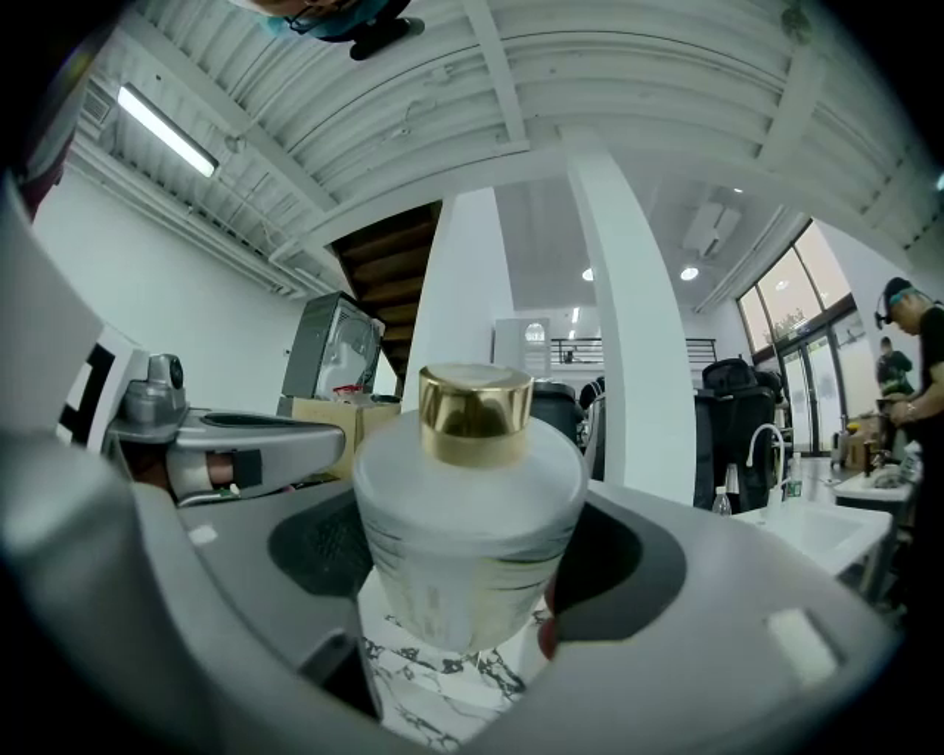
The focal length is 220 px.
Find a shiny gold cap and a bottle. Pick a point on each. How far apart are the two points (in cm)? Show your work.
Shiny gold cap: at (474, 407), depth ≈ 5.4 cm
Bottle: at (469, 491), depth ≈ 5.3 cm
Difference across the image ≈ 2.2 cm
Depth difference = 5.4 - 5.3 = 0.1 cm
Total distance = sqrt(difference across the image^2 + depth difference^2) = sqrt(2.2^2 + 0.1^2) = 2.2 cm
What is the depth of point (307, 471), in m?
0.097
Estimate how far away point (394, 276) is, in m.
2.142
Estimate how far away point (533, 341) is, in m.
2.013
